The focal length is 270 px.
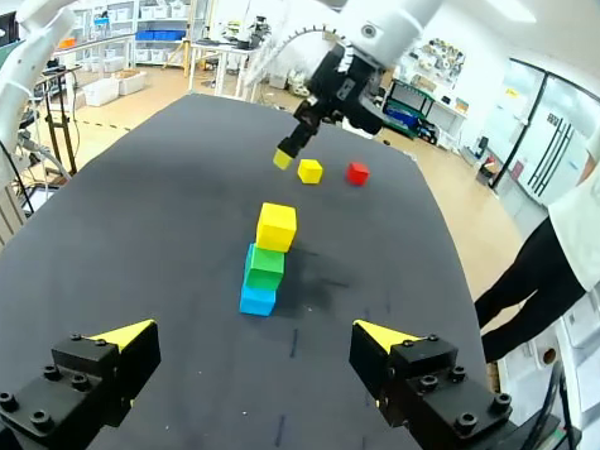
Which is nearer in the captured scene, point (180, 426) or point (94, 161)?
point (180, 426)

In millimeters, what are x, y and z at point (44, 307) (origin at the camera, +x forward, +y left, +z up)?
(169, 258, -86)

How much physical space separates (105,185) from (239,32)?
2750mm

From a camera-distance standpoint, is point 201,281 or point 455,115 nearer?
point 201,281

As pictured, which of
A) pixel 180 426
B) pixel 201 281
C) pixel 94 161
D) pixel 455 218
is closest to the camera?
pixel 180 426

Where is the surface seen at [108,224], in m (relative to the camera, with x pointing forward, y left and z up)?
(0.272, 0.239, 0.002)

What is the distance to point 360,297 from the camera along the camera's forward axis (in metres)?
0.308

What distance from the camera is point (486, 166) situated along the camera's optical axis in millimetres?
3019

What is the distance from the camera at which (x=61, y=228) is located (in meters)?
0.242

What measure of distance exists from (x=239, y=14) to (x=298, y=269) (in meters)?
3.946

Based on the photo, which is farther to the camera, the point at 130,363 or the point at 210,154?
the point at 210,154

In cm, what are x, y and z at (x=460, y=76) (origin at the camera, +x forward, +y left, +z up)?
(304.7, -251.1, 221.7)

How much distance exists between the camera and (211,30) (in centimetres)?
287.3

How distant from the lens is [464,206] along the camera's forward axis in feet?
7.657

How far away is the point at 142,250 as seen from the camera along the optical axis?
0.867ft

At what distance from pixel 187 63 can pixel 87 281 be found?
407.9cm

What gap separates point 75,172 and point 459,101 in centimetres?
467.4

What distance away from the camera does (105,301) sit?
0.206m

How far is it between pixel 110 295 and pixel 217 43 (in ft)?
8.279

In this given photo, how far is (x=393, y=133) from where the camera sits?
3.191 m

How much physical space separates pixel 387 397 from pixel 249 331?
0.189 meters

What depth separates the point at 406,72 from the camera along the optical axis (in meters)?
3.225

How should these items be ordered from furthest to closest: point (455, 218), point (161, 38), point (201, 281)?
point (161, 38) → point (455, 218) → point (201, 281)
